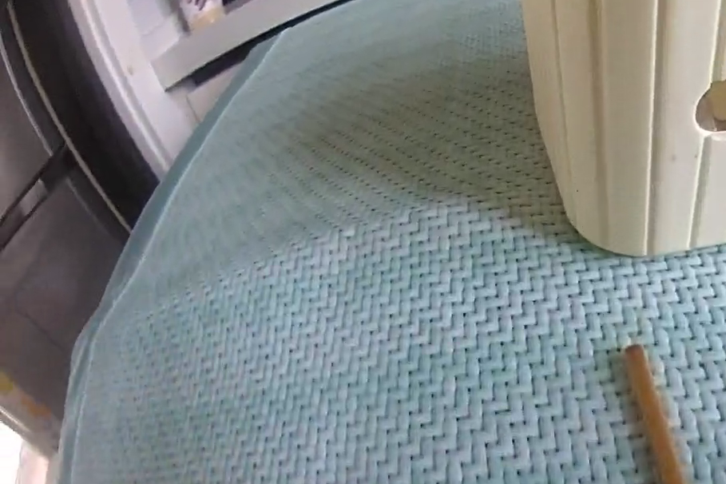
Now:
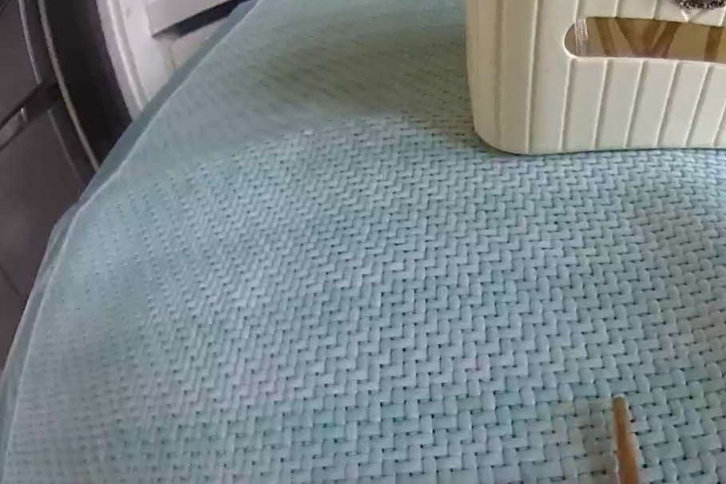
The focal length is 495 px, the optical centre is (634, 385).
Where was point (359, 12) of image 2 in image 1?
[391, 47]
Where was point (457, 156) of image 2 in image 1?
[551, 260]
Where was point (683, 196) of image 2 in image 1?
out of view
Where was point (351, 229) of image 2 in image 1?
[430, 386]
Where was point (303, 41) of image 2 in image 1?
[330, 89]
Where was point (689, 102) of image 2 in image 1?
out of view
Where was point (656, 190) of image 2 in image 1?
out of view
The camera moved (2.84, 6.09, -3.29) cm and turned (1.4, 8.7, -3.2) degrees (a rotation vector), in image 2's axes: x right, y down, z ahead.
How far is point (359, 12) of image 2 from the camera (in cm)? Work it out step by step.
Same point in image 1: (391, 47)
Lens distortion: too large to triangulate
Depth by eye ~ 27.5 cm
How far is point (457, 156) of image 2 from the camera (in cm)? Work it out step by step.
Same point in image 1: (551, 260)
Lens distortion: too large to triangulate
Depth by eye ~ 19.4 cm
